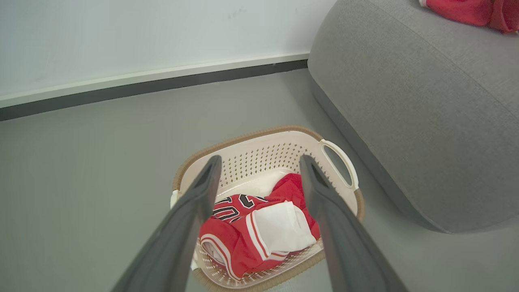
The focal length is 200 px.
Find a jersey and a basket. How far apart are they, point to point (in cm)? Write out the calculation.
Jersey: at (238, 243), depth ≈ 33.1 cm
Basket: at (260, 154), depth ≈ 43.7 cm
Difference in the image plane ≈ 15.7 cm
Depth difference = 43.7 - 33.1 = 10.6 cm
Straight-line distance = sqrt(difference in the image plane^2 + depth difference^2) = sqrt(15.7^2 + 10.6^2) = 18.9 cm
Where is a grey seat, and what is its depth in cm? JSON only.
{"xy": [415, 72], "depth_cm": 33.5}
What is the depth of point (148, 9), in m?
0.42
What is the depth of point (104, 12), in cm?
38.9
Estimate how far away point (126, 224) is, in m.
0.40
